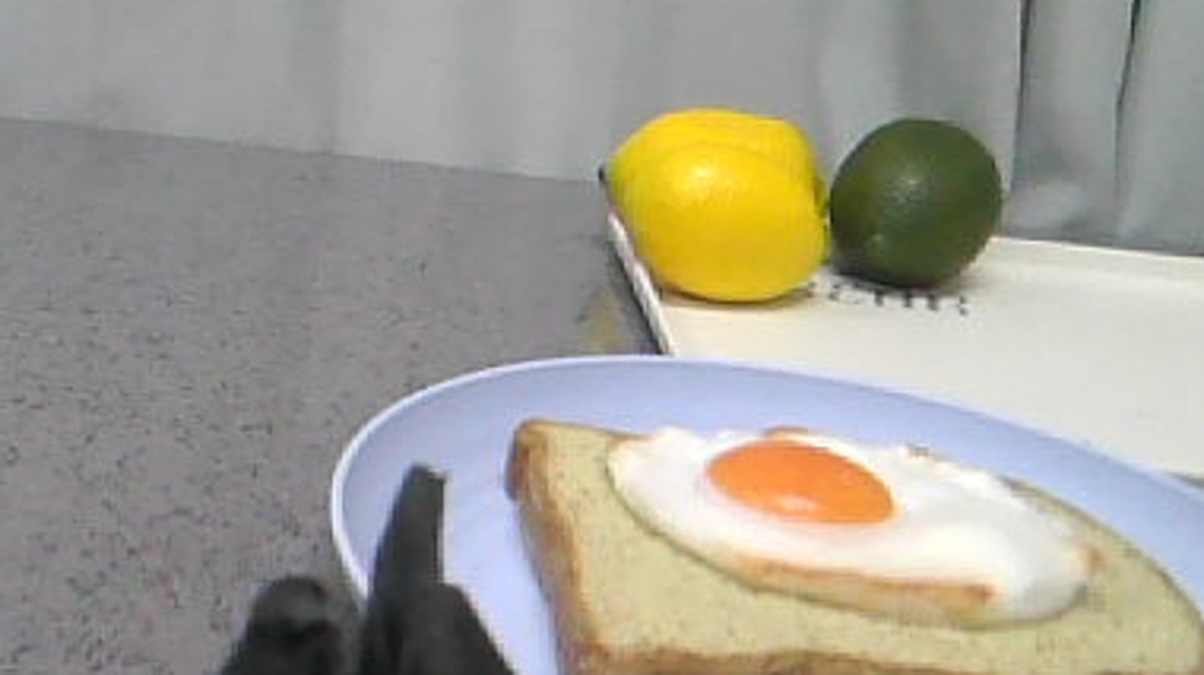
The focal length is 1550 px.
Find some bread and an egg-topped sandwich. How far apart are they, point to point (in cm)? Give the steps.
Bread: pixel (676, 654), depth ≈ 29.4 cm
Egg-topped sandwich: pixel (752, 584), depth ≈ 31.8 cm
Offset across the image ≈ 2.2 cm
Depth offset = 31.8 − 29.4 = 2.4 cm
Straight-line distance = √(offset across the image² + depth offset²) = √(2.2² + 2.4²) = 3.3 cm
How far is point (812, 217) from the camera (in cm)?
58.1
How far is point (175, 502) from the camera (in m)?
0.390
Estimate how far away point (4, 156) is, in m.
0.708
